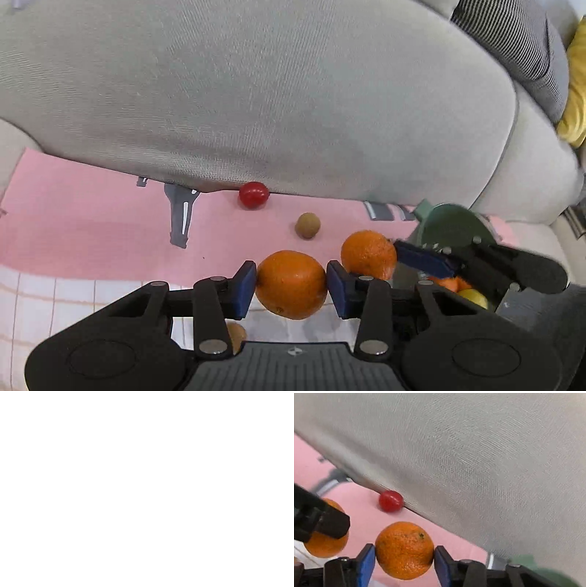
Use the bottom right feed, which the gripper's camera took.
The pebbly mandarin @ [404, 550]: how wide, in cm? Maybe 3.6 cm.
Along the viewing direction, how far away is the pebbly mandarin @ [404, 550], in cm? 13.1 cm or so.
